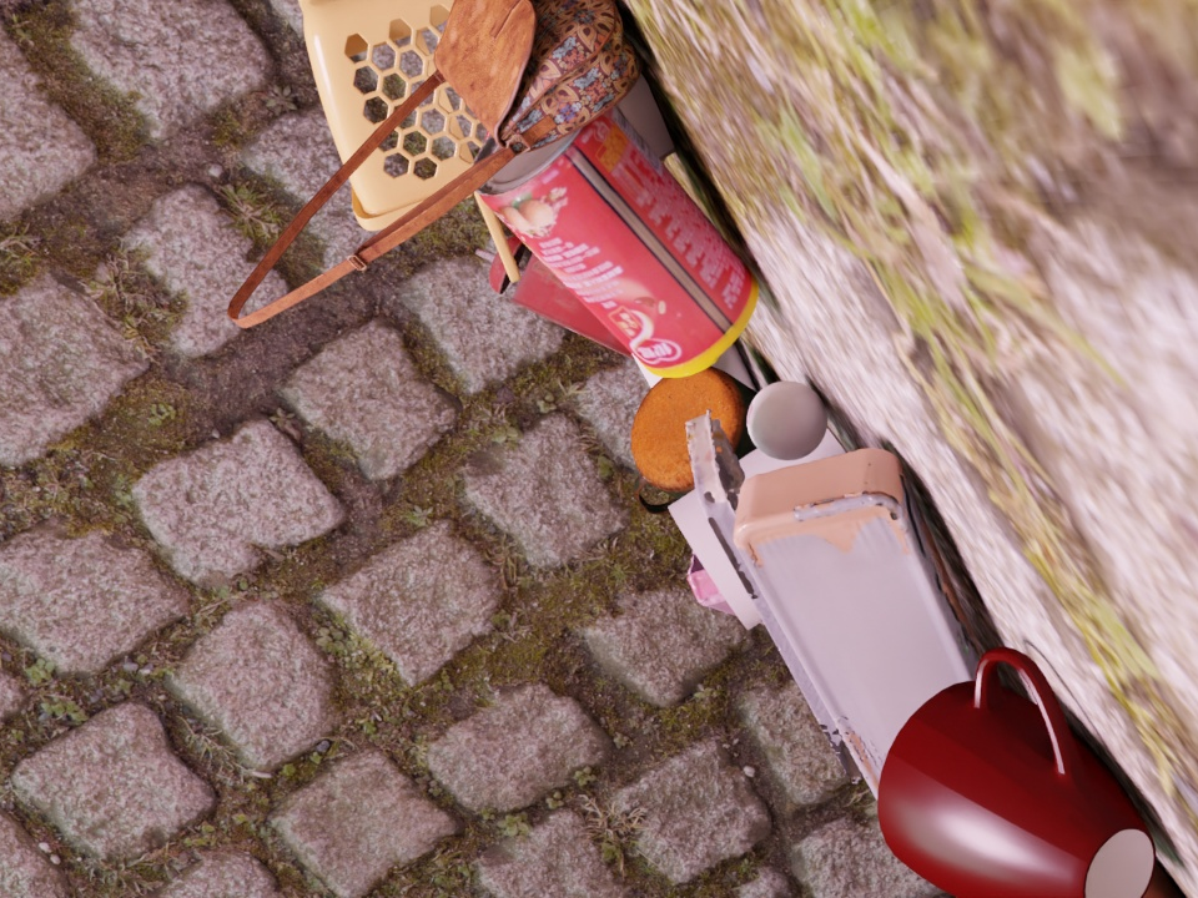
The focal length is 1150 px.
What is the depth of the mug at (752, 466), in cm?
65.7
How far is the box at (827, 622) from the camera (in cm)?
55.0
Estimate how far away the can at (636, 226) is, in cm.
49.6
